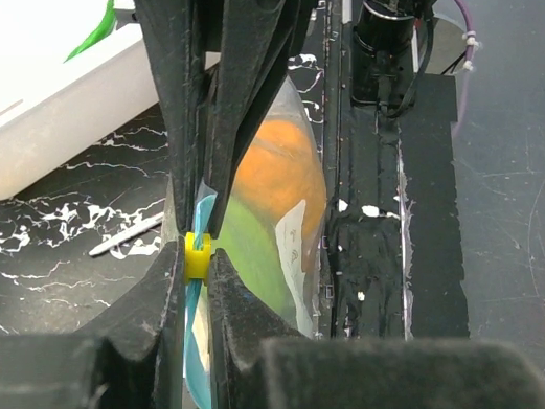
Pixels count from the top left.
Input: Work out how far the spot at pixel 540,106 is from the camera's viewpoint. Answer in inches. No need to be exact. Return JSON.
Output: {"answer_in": 21}
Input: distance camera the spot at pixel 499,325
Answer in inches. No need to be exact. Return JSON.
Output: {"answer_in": 17}
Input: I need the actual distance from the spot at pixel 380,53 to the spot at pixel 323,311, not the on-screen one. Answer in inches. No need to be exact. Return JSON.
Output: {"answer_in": 12}
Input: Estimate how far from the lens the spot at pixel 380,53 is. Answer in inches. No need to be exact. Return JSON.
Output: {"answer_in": 22}
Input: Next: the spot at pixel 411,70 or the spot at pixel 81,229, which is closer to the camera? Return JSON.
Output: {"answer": "spot at pixel 81,229"}
